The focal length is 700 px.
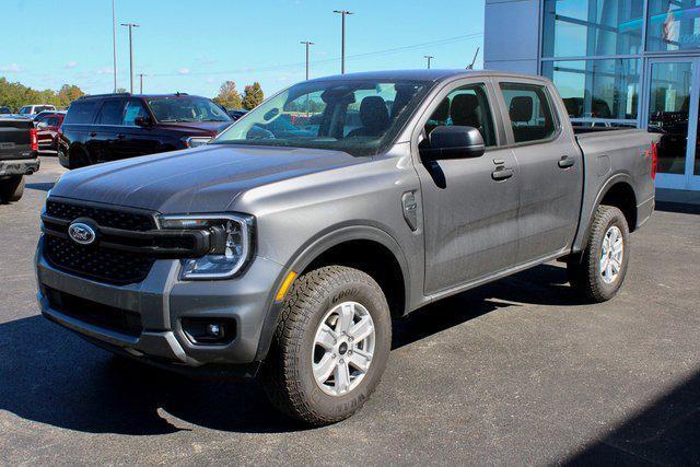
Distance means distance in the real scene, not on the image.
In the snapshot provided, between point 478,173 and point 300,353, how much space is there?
177 centimetres

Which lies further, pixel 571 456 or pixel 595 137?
pixel 595 137

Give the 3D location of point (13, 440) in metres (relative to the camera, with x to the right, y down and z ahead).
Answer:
(-1.65, 1.01, 3.43)

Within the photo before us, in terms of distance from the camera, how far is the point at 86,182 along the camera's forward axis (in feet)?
12.0

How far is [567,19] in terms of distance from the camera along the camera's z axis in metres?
14.3

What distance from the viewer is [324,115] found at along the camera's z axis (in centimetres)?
457

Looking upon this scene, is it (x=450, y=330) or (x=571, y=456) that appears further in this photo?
(x=450, y=330)

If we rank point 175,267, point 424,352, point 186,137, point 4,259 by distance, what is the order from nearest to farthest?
point 175,267, point 424,352, point 4,259, point 186,137

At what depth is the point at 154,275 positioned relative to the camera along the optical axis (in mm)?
3133

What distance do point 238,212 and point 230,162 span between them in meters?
0.78

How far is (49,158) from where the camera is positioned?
25.4 m

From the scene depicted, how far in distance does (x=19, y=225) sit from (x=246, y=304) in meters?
7.98

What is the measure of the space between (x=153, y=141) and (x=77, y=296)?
8.41m

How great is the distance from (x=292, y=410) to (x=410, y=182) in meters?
1.40

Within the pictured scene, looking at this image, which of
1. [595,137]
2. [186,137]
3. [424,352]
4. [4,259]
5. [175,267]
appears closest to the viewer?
[175,267]

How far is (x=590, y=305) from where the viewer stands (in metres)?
5.77

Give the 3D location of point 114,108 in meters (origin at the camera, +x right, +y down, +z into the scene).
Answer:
(-4.31, -2.28, 12.78)

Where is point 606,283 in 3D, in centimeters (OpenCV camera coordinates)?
(212, 42, 578)

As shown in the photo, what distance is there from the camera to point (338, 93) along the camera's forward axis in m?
4.66

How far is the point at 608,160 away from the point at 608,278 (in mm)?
987

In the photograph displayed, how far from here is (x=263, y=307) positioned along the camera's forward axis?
311cm

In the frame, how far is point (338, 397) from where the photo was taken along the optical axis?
352cm

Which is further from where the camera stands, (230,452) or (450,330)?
(450,330)
